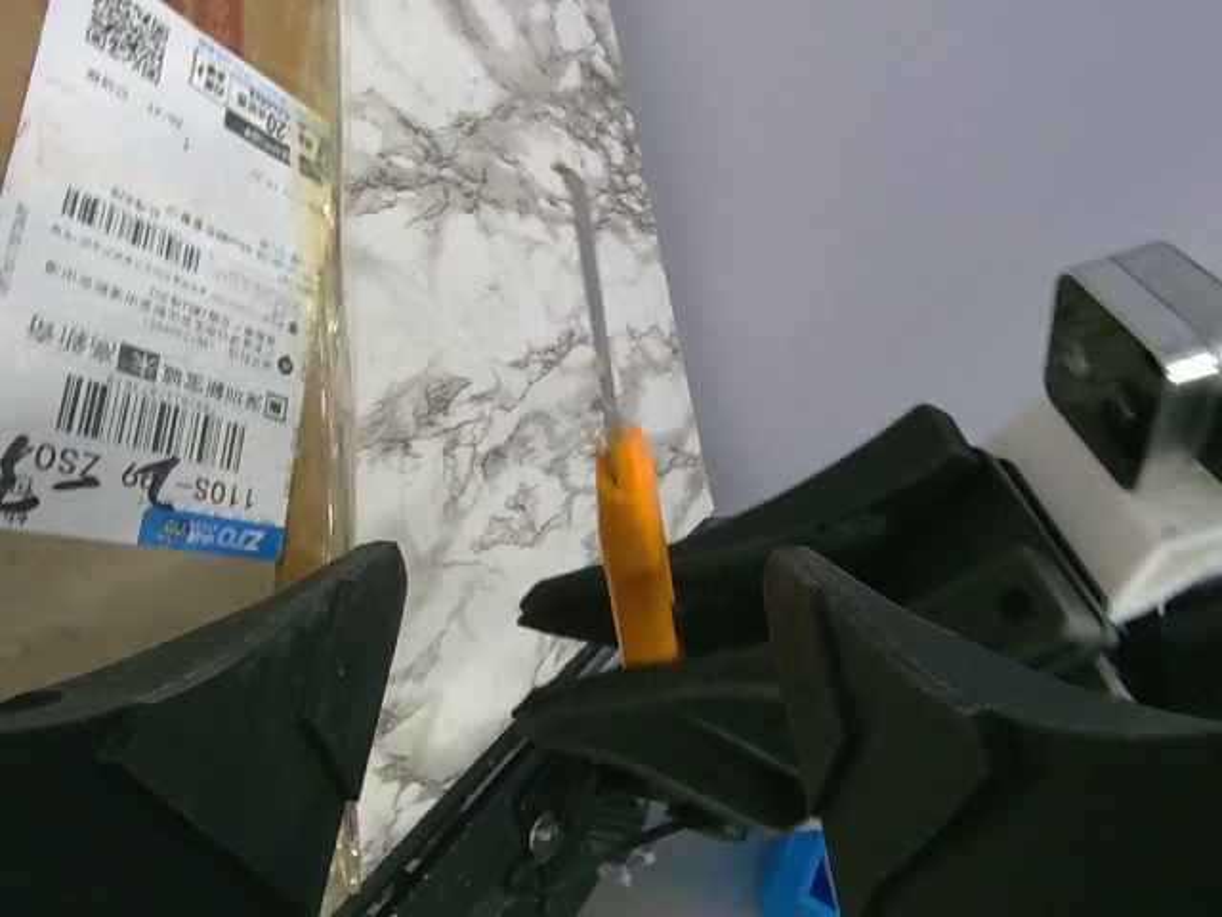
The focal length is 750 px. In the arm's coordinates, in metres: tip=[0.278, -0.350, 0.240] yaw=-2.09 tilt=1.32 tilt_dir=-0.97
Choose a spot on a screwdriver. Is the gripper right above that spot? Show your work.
Screwdriver: pixel (634, 549)
Going straight down, the gripper lands at: (280, 573)
Gap right in the picture ≈ 0.012 m
Gap up in the picture ≈ 0.003 m
Picture right, in the arm's axes = (cos(yaw), sin(yaw)) = (cos(-2.09), sin(-2.09)) = (-0.496, -0.868)
Picture up, in the arm's axes = (-sin(yaw), cos(yaw)) = (0.868, -0.496)
Move = gap right · picture right + gap up · picture up = 0.012 · (-0.496, -0.868) + 0.003 · (0.868, -0.496) = (-0.003, -0.012) m
Target = tip + move = (0.278, -0.350) + (-0.003, -0.012) = (0.275, -0.362) m
Length of the move = √((-0.003)² + (-0.012)²) = 0.012 m
Lined up (within 0.02 m)? 0.012 < 0.02, so yes
